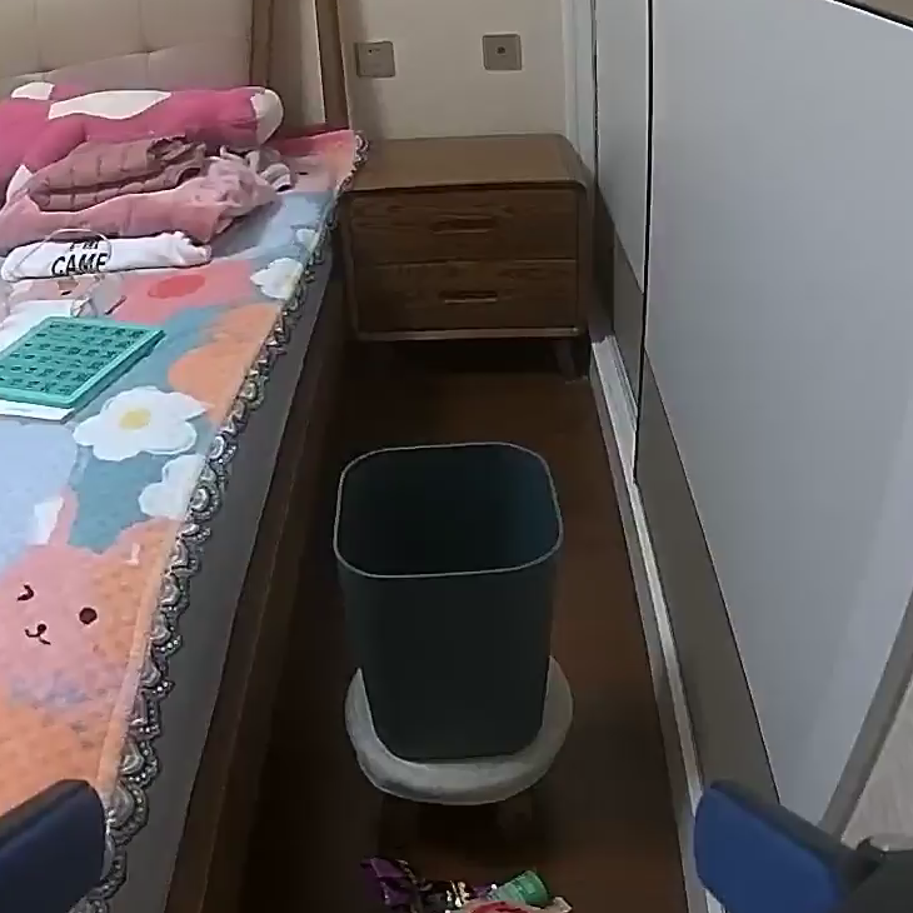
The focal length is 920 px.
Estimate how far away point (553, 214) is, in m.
1.624
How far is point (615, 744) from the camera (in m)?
1.218
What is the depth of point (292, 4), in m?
1.596
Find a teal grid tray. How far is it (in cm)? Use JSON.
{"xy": [60, 360], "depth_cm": 107.5}
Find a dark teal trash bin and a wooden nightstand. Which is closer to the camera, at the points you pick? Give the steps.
Dark teal trash bin: pixel (449, 540), depth ≈ 100.4 cm
Wooden nightstand: pixel (463, 230), depth ≈ 164.4 cm
Depths: 100.4 < 164.4
Answer: dark teal trash bin
